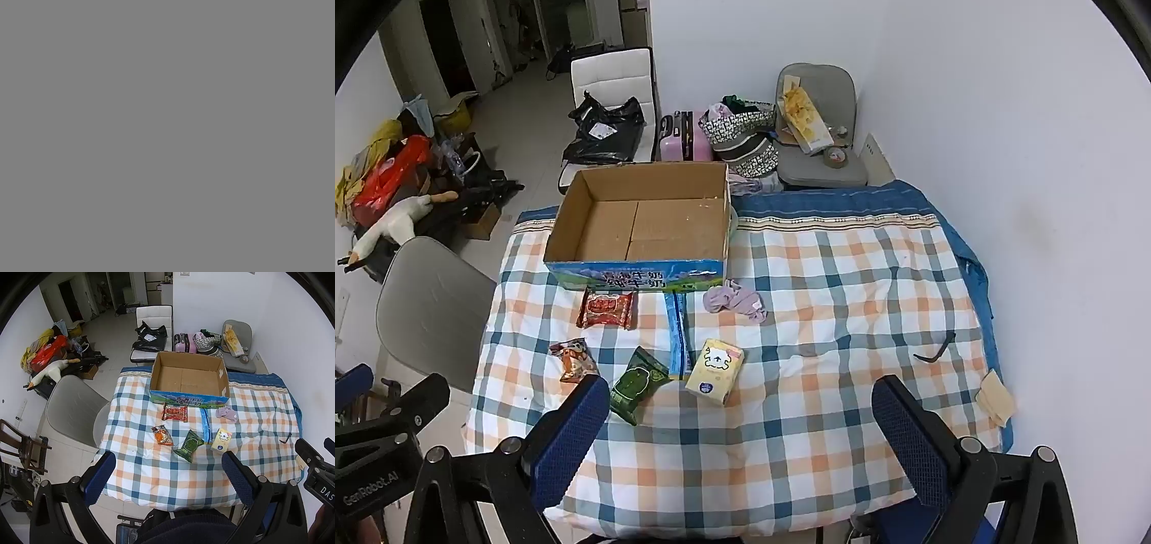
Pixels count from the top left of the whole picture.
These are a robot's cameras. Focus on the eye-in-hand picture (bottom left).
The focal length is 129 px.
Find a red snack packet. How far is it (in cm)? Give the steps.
Pixel: (175, 413)
Edges: (162, 411), (187, 413)
Size in pixels = √((187 − 162)² + (413 − 411)²) = 25 px
Real size ≈ 11.2 cm
Distance = focal length × real size ÷ size in pixels = 129 × 11.2 ÷ 25 = 57.8 cm
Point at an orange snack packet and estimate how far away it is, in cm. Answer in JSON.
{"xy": [163, 435], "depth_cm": 49.0}
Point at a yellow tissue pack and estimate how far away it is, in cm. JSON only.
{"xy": [221, 441], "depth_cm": 49.8}
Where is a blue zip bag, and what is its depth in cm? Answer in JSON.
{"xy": [206, 427], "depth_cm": 53.3}
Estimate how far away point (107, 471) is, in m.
0.092
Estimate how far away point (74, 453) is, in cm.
117.0
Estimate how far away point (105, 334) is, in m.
2.283
